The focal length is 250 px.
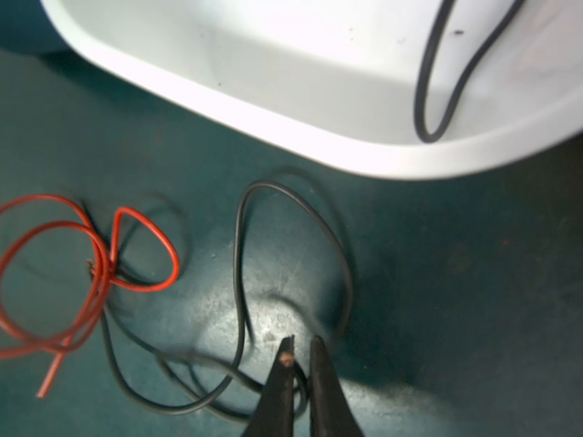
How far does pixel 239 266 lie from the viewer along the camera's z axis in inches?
5.10

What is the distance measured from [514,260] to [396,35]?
101 millimetres

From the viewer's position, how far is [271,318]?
0.125 m

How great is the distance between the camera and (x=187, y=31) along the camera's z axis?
11.0 centimetres

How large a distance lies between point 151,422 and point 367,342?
0.131 metres

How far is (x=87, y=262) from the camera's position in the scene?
0.524ft

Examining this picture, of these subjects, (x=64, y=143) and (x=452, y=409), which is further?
(x=64, y=143)

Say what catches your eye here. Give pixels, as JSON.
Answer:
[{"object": "white tub", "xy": [242, 102]}, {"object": "loose black cable", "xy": [237, 265]}]

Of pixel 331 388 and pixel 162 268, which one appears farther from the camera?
pixel 162 268

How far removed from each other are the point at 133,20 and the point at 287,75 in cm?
6.2

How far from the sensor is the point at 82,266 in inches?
6.35

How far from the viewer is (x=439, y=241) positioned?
0.103m

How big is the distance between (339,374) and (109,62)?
0.139 meters

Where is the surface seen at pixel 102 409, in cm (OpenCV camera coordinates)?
(-11.4, 10.8, 15.7)

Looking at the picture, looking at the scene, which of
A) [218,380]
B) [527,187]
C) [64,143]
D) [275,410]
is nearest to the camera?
[275,410]

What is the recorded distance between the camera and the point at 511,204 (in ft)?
0.311

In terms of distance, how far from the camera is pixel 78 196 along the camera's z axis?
162 millimetres

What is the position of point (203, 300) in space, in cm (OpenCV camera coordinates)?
(-4.7, 4.2, 13.6)
